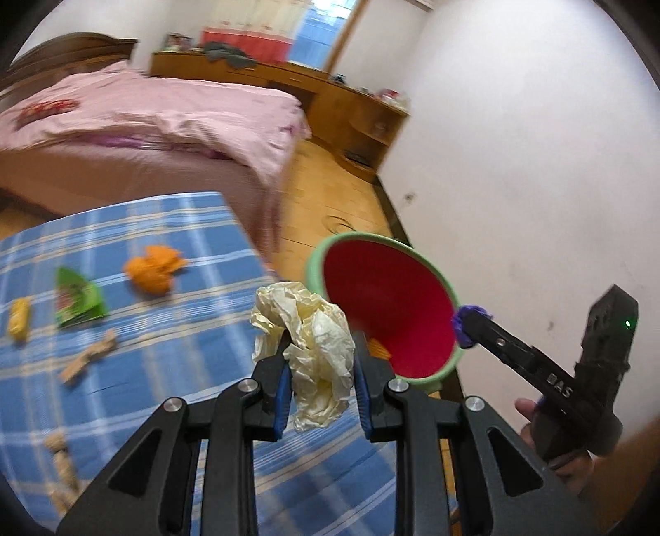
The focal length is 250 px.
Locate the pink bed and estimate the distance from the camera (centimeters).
(x=144, y=120), 57.5 centimetres
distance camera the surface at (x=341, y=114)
Its depth is about 243.6 centimetres.
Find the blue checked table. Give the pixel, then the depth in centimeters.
(x=146, y=371), 16.3 centimetres
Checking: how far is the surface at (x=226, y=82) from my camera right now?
Its depth is about 215.3 centimetres.
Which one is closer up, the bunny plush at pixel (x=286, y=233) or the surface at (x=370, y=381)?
There isn't a bunny plush in this view.
